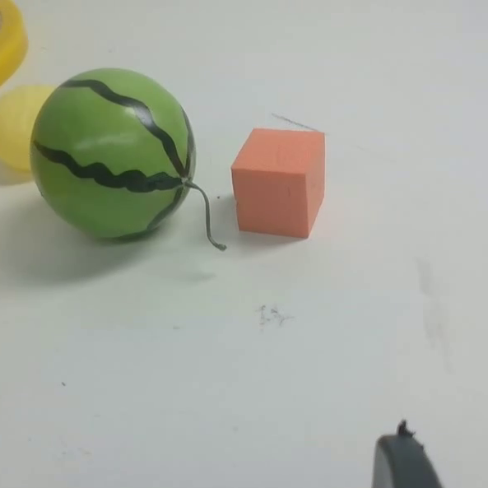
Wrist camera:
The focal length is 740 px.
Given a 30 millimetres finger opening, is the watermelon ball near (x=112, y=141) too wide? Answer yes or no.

yes

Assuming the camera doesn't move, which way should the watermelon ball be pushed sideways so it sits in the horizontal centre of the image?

right

